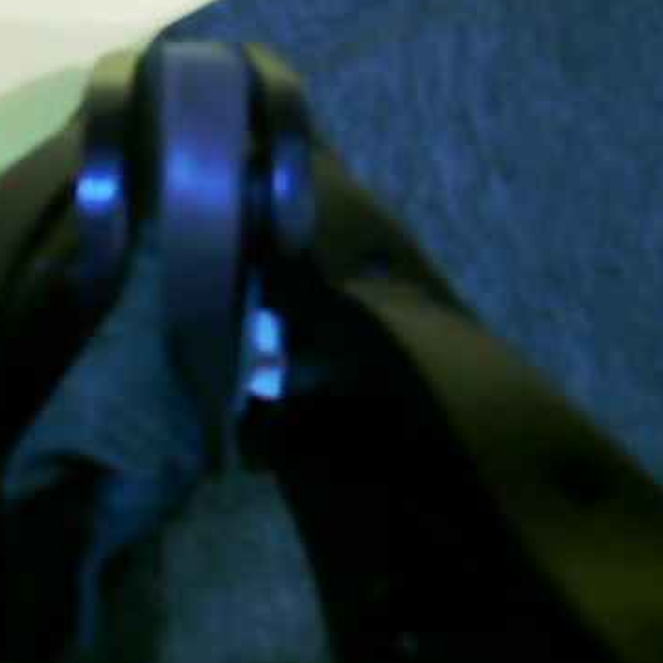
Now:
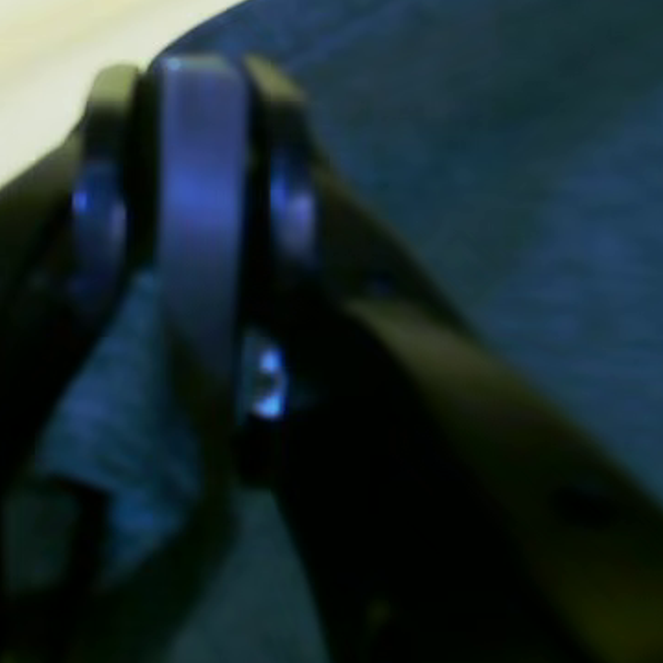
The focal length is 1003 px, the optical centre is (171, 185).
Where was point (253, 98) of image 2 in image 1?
on the gripper
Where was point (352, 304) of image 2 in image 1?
on the gripper
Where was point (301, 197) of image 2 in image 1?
on the gripper
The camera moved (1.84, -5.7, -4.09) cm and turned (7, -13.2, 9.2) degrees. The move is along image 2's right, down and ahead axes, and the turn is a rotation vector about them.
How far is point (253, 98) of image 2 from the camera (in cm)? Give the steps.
Same point in image 1: it moves with the camera, so can't triangulate
Depth by eye ≈ 10.9 cm
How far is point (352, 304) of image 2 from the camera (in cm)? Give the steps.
Same point in image 1: it moves with the camera, so can't triangulate
Depth by eye ≈ 8.7 cm
